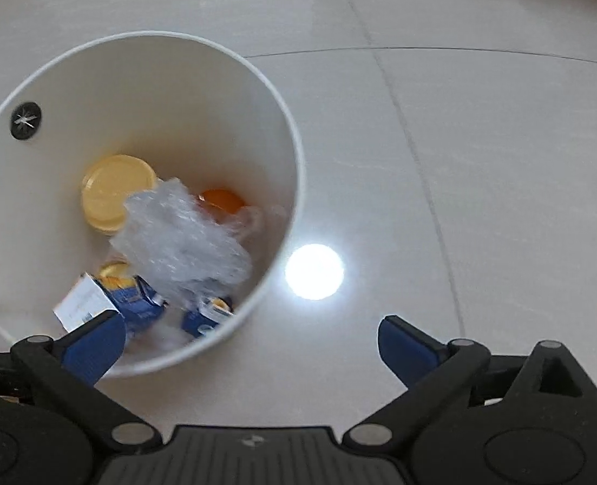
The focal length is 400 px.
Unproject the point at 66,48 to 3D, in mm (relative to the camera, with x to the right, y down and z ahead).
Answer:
(-385, -328, 537)

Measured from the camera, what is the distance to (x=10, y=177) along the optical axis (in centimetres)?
24.9

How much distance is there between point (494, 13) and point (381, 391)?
773mm

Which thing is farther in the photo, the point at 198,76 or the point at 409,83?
the point at 409,83

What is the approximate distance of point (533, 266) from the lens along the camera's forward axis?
0.540 metres

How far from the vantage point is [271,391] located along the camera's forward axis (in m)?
0.453

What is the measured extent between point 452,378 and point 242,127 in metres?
0.274

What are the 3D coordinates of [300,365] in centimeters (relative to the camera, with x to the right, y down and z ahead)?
(0.4, 14.7, 46.5)

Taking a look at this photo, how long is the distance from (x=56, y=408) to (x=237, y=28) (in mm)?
651

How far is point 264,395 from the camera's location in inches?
17.74

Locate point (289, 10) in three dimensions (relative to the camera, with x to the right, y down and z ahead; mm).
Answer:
(-7, -399, 609)

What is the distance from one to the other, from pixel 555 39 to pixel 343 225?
72.2cm

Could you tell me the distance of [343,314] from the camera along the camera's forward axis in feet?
1.600

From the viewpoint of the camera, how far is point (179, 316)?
0.333m

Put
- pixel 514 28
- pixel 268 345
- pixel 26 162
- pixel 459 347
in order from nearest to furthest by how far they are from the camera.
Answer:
pixel 459 347, pixel 26 162, pixel 268 345, pixel 514 28

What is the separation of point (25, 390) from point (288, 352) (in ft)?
1.350

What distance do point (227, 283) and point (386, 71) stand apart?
0.457 metres

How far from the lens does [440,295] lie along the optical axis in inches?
20.08

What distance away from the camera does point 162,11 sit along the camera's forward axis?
0.579m

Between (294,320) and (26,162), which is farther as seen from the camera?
(294,320)

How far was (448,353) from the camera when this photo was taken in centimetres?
9.5

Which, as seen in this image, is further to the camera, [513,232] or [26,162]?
[513,232]

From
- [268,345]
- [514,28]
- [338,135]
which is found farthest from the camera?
[514,28]
